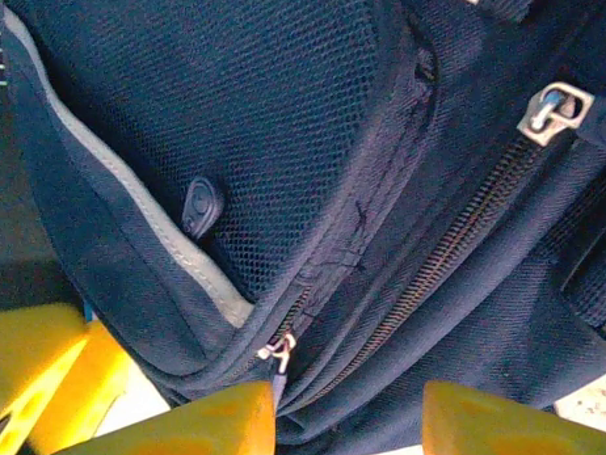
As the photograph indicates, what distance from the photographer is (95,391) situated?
0.219 m

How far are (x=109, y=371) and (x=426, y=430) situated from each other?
0.171m

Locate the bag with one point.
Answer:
(221, 95)

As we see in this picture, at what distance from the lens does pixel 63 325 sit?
17.5 cm

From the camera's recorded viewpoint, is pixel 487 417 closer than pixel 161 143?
Yes

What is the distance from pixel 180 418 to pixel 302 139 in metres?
0.066

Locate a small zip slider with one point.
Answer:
(273,348)

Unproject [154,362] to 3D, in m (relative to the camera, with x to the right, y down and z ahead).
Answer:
(-0.045, 0.041, 0.159)

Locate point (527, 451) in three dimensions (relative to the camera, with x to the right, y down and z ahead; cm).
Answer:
(3.1, 3.1, 6.8)

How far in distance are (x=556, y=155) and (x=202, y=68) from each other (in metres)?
0.088

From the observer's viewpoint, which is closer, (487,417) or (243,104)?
(487,417)

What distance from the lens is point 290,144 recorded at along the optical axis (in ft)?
0.393

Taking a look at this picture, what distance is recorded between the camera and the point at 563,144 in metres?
0.099

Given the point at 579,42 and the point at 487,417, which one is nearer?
the point at 487,417

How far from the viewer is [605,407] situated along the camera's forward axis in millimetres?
164

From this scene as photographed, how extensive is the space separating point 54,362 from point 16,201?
1.709ft

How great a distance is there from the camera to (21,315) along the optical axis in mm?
170

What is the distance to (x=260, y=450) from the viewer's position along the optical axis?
8.1 centimetres

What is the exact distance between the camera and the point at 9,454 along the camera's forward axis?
16.5cm
